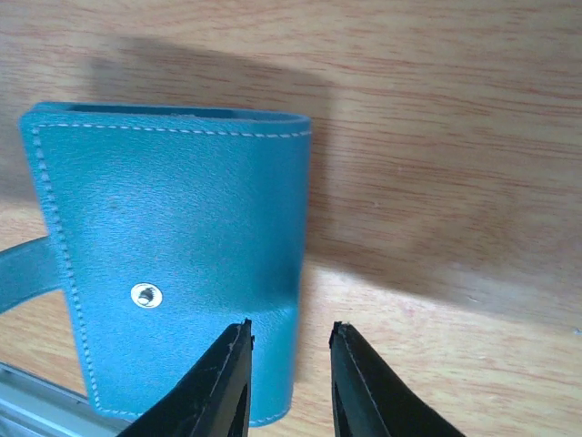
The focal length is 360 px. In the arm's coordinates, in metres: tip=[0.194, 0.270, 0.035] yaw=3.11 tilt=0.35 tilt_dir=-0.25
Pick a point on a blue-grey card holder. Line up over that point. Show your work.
Blue-grey card holder: pixel (178, 200)
Spot straight below the gripper: (306, 312)
Offset right in the picture ≈ -0.030 m
Offset up in the picture ≈ 0.037 m
Picture right, in the arm's axes = (cos(yaw), sin(yaw)) = (cos(3.11), sin(3.11)) = (-1.000, 0.032)
Picture up, in the arm's axes = (-sin(yaw), cos(yaw)) = (-0.032, -1.000)
Move = offset right × picture right + offset up × picture up = -0.030 × (-1.000, 0.032) + 0.037 × (-0.032, -1.000) = (0.029, -0.038) m
New position = tip + move = (0.194, 0.270) + (0.029, -0.038) = (0.223, 0.232) m
Distance to move = √(0.029² + (-0.038)²) = 0.048 m
Lined up before the move (within 0.02 m)? 0.048 ≥ 0.02, so no
